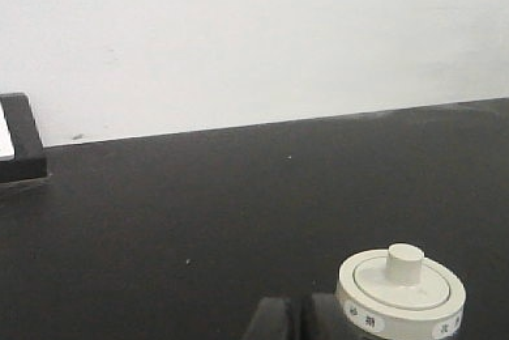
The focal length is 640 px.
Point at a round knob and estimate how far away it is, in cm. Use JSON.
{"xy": [403, 268], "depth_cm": 38.6}
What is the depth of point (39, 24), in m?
0.71
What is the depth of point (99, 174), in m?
0.70
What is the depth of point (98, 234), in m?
0.58
